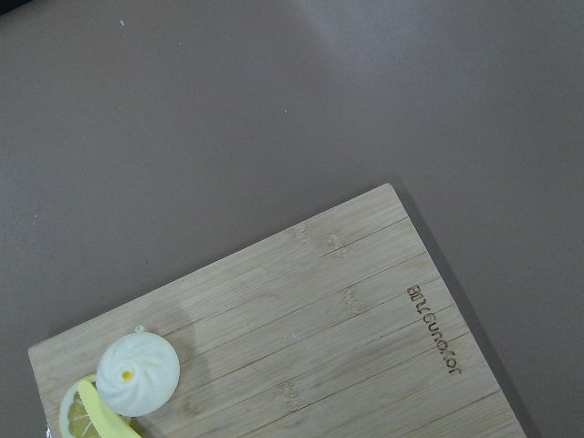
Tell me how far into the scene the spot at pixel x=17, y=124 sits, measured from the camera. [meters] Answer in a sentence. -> Seen from the camera, the spot at pixel x=17, y=124 lies at a depth of 0.426m.
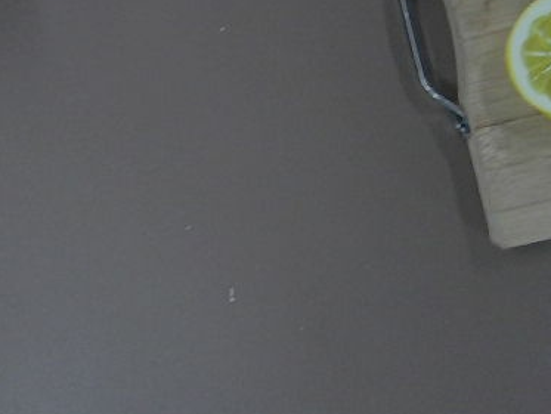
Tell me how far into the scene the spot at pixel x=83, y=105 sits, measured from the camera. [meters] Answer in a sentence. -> Seen from the camera, the spot at pixel x=83, y=105 lies at a depth of 0.359m.
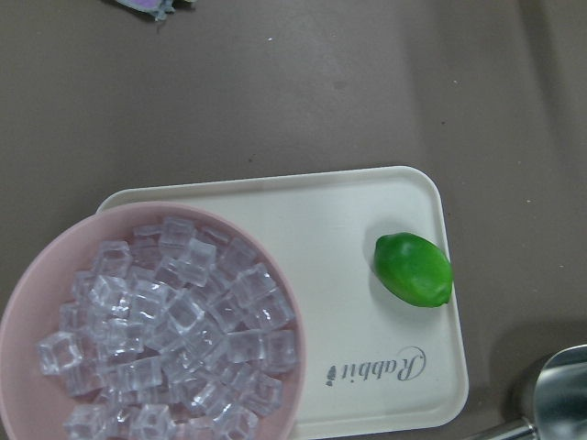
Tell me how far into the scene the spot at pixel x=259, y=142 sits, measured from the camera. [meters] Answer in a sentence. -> Seen from the camera, the spot at pixel x=259, y=142 lies at a depth of 0.392m.
